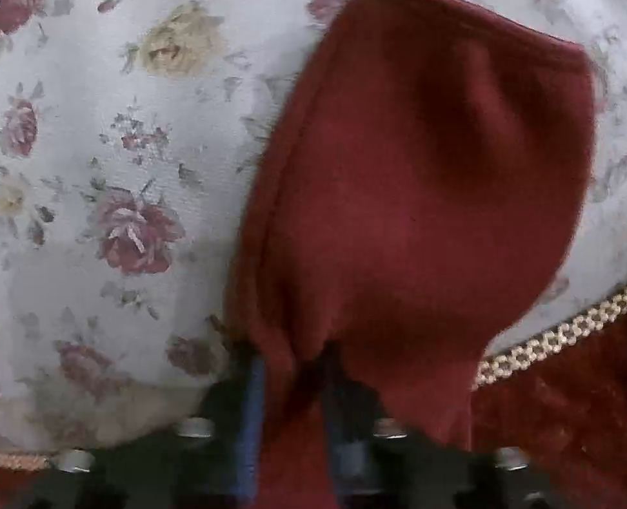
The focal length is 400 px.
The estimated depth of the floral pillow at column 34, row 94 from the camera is 0.097 meters.
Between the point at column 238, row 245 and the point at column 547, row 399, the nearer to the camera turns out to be the point at column 238, row 245.
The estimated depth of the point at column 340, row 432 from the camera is 0.080 meters.
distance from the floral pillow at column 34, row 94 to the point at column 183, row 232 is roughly 0.071 meters
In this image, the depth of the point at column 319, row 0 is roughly 0.095 meters.
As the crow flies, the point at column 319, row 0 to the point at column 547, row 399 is 0.170 meters.
